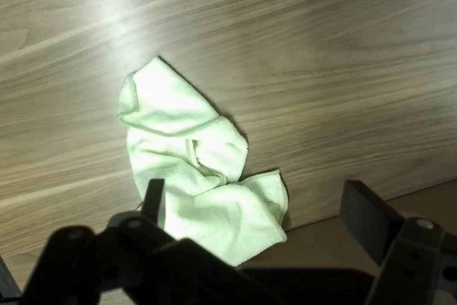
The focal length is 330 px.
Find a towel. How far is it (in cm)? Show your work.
Pixel: (187, 147)
Edge pixels: (119, 97), (268, 247)
Size in the image = √((268 − 119)² + (247 − 97)²) = 211 px
Actual size ≈ 24.7 cm
Distance = focal length × actual size ÷ size in the image = 330 × 24.7 ÷ 211 = 38.6 cm
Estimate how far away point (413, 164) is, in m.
0.398
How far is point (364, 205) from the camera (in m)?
0.139
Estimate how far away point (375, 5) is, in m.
0.340
